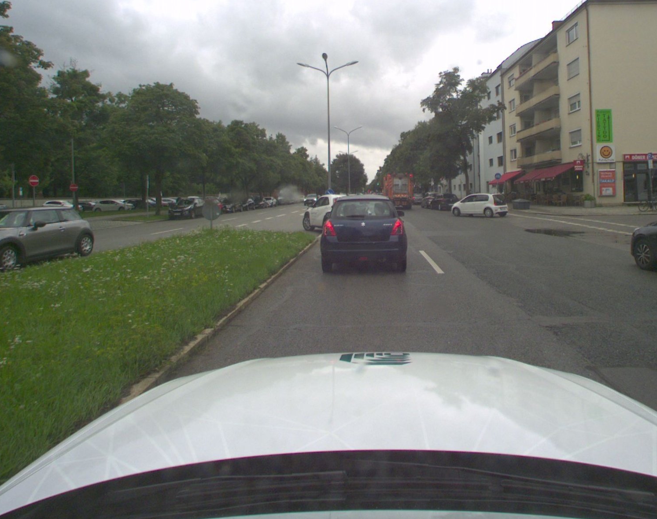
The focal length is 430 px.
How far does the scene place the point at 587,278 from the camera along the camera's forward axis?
284 inches

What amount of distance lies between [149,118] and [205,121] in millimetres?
4452

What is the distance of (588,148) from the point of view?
29266 millimetres

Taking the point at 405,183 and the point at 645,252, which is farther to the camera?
the point at 405,183

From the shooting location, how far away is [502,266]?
8.54m

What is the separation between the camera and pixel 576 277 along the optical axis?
7.30 metres

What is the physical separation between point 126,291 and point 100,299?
16.5 inches

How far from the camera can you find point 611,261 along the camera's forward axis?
901 centimetres

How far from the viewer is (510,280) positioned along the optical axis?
716 cm

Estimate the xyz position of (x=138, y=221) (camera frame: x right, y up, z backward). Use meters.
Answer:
(-13.52, 2.85, -32.13)

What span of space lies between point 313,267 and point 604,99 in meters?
29.8

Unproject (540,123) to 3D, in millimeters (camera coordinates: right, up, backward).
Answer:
(19959, 12461, -37032)

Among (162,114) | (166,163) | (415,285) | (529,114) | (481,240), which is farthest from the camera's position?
(529,114)

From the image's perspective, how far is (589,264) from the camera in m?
8.49

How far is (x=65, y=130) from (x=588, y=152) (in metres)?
32.9

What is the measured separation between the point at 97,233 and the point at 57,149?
39.8ft

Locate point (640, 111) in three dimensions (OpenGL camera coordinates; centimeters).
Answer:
(2244, 1035, -2751)

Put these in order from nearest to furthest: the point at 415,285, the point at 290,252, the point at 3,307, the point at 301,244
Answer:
the point at 3,307, the point at 415,285, the point at 290,252, the point at 301,244

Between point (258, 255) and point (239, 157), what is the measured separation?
4557cm

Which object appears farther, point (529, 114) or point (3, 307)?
point (529, 114)

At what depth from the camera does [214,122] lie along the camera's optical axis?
43.8 metres

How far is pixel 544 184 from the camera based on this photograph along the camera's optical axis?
122 feet
